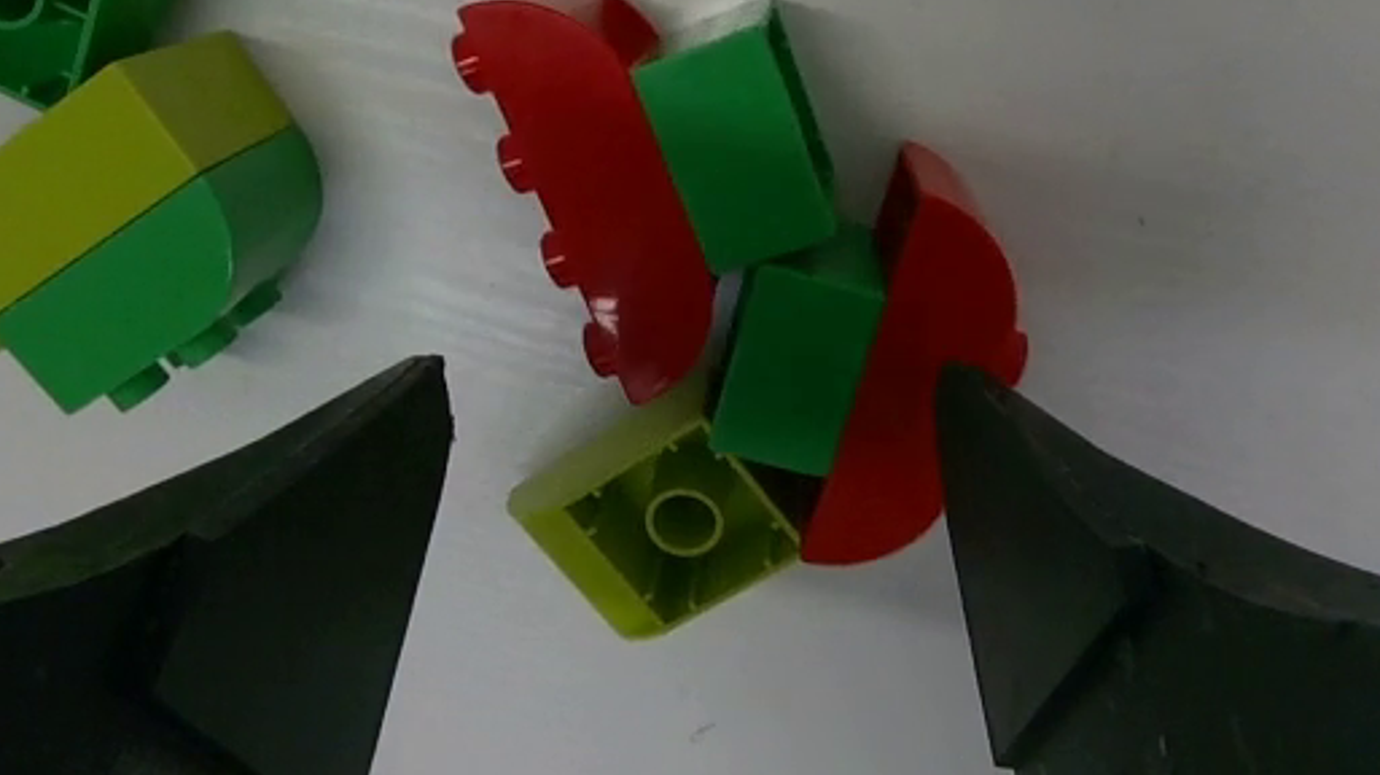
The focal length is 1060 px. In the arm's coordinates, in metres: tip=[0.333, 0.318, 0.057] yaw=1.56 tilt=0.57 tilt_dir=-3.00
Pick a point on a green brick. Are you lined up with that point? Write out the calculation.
Green brick: at (808, 310)
Where the gripper would land: (694, 364)
Error right in the picture ~ 0.017 m
Error up in the picture ~ 0.009 m
Picture right, in the arm's axes = (cos(yaw), sin(yaw)) = (cos(1.56), sin(1.56)) = (0.011, 1.000)
Picture up, in the arm's axes = (-sin(yaw), cos(yaw)) = (-1.000, 0.011)
Move = error right * picture right + error up * picture up = 0.017 * (0.011, 1.000) + 0.009 * (-1.000, 0.011) = (-0.009, 0.017) m
Goal = tip + move = (0.333, 0.318) + (-0.009, 0.017) = (0.324, 0.335) m
Distance to move = sqrt((-0.009)**2 + 0.017**2) = 0.019 m
Lined up (within 0.02 m)? 0.019 < 0.02, so yes
